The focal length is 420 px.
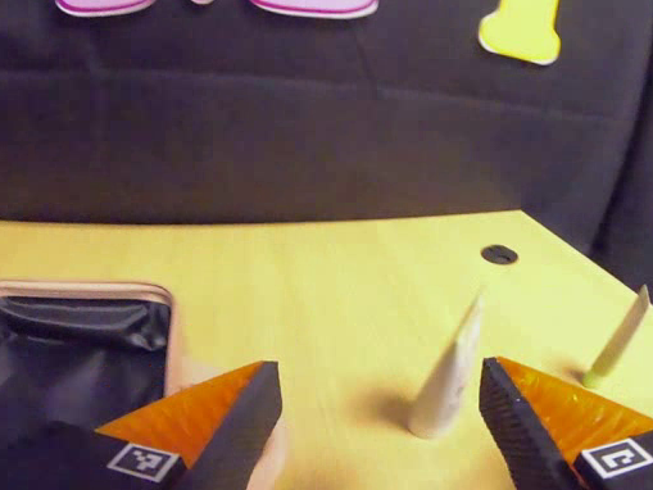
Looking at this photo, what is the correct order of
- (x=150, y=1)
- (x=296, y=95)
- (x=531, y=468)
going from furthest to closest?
(x=296, y=95) → (x=150, y=1) → (x=531, y=468)

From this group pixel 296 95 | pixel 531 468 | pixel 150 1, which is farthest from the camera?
pixel 296 95

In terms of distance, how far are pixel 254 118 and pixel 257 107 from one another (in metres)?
0.016

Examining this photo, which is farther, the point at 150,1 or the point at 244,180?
the point at 244,180

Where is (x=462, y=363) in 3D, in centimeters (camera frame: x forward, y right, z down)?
(24.3, 8.3, 8.9)

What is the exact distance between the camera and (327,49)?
15.86 inches

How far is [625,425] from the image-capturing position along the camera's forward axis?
0.080 m

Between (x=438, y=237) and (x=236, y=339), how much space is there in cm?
33.7

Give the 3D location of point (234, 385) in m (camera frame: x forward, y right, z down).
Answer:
(0.132, -0.032, 0.056)

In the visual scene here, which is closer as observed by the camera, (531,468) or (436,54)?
(531,468)

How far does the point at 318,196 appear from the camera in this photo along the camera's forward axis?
0.534 metres

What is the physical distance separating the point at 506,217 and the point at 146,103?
0.579m

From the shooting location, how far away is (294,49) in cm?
39.5

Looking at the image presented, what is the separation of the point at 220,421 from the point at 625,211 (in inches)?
32.97

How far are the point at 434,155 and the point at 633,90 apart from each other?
0.423 m

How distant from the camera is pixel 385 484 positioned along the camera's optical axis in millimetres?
266

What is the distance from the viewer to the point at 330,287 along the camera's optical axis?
48.1 centimetres

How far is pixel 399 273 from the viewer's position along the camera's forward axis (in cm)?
50.9

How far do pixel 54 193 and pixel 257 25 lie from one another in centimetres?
36.8

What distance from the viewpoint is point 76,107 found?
389mm

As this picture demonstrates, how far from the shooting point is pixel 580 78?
0.492 metres

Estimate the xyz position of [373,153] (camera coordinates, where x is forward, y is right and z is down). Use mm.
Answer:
(508, 60, -132)

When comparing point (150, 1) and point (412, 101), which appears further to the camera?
point (412, 101)
